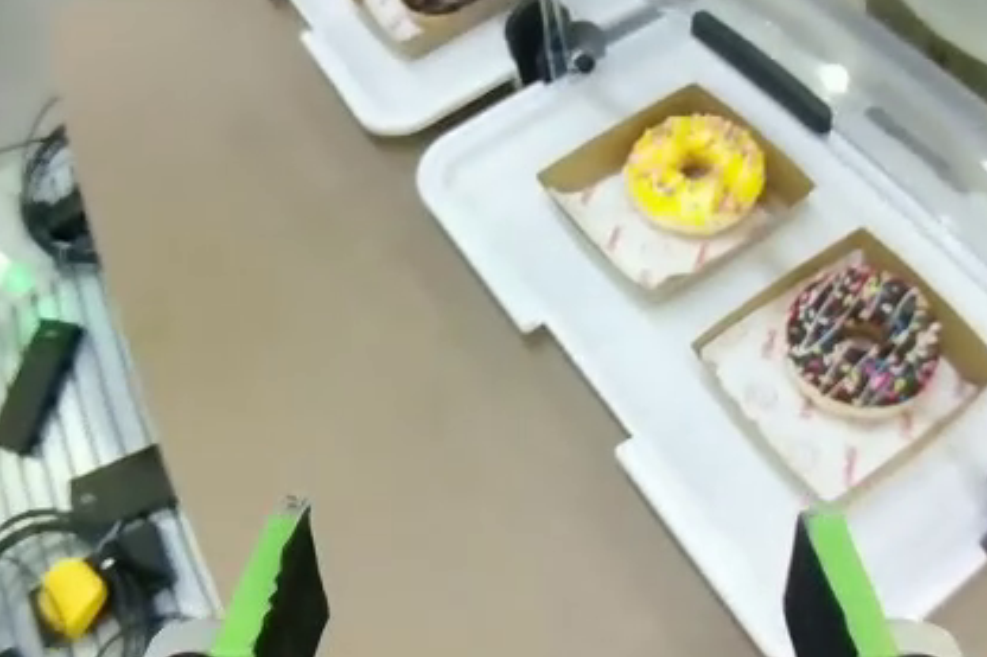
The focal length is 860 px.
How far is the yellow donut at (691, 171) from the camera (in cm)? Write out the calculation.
Physical size ≈ 9.2 cm
Edge pixels: (625, 175), (762, 175)
Size in the image = 762 − 625 = 137 px
Distance = focal length × physical size ÷ size in the image = 860 × 9.2 ÷ 137 = 57.8 cm
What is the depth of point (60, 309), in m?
0.86
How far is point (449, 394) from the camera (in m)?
0.55
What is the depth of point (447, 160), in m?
0.62
